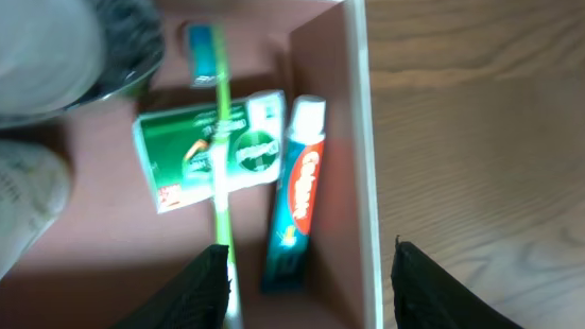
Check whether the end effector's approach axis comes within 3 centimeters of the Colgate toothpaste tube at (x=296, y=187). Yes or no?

no

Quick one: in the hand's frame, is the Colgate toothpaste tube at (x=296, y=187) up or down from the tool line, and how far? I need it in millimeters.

49 millimeters down

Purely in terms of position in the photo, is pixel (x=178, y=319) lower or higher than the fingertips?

lower

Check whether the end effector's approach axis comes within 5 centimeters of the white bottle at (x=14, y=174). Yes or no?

no

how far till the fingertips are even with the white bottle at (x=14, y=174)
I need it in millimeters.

35 millimeters

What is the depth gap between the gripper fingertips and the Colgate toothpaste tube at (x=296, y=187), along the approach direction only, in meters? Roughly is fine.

0.11 meters

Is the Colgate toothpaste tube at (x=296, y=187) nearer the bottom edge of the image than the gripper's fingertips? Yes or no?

no

